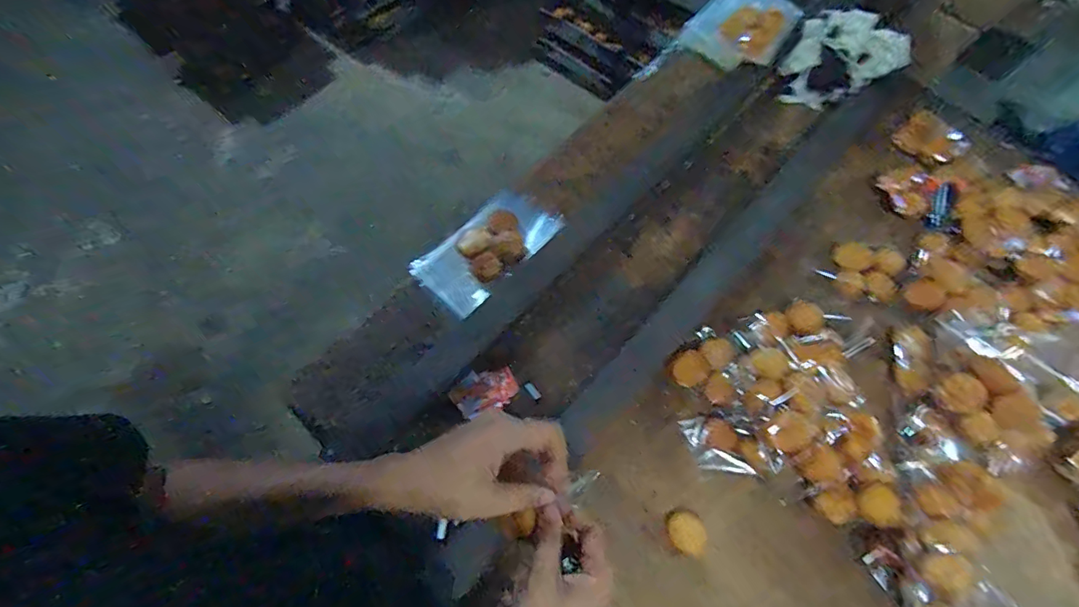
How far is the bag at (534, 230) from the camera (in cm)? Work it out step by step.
Edges: (434, 295), (536, 204)
True size ~ 22.1 cm
Size in the image = sqrt((536 - 434)**2 + (295 - 204)**2) = 137 px
Focal length ~ 480 px
Depth = focal length * true size / size in the image = 480 * 22.1 / 137 = 77.4 cm
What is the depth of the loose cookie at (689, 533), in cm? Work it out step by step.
Edges: (686, 510), (686, 555)
True size ~ 5.8 cm
Size in the image = 555 - 510 = 45 px
Depth = focal length * true size / size in the image = 480 * 5.8 / 45 = 61.9 cm
